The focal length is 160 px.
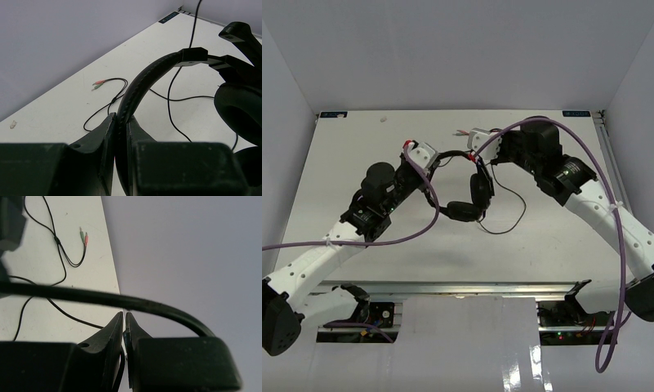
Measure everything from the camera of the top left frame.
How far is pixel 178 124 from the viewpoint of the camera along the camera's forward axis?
1.404 ft

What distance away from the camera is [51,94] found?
23.23 inches

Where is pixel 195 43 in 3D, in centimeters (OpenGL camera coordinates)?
(25.4, 21.0, -60.0)

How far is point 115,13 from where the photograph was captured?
600 mm

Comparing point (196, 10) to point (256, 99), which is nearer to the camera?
point (256, 99)

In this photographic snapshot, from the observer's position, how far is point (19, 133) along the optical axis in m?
0.515

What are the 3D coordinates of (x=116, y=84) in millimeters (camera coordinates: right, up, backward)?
(-40, 53, -556)

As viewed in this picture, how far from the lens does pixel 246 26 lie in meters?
0.120

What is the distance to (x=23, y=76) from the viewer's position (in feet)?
1.742

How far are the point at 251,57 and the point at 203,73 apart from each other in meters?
0.401

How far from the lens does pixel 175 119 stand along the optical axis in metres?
0.437

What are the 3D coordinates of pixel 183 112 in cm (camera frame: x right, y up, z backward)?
(15.5, -3.5, -44.6)

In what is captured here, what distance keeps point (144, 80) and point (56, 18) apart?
49.5cm

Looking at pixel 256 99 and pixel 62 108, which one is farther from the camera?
pixel 62 108

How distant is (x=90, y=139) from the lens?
87 mm

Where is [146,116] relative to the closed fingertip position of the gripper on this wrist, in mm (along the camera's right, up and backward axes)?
(57, -32, -311)

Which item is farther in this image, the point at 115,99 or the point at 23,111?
the point at 23,111

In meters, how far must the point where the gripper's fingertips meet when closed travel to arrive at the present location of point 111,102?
0.363

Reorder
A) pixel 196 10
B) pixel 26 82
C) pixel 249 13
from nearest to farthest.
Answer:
pixel 26 82 → pixel 249 13 → pixel 196 10

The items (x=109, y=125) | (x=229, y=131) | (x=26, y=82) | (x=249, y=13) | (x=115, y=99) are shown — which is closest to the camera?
(x=109, y=125)

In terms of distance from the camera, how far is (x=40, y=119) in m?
0.530

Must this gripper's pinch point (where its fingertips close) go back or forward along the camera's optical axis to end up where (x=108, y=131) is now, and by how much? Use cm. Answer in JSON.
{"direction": "back", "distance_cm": 4.7}

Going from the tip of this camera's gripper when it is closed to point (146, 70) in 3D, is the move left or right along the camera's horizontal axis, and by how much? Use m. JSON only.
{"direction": "right", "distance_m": 0.020}

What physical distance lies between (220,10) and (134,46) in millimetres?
389

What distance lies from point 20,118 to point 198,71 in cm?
62.1

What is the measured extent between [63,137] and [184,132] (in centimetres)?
34.4

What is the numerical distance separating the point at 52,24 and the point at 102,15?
180mm
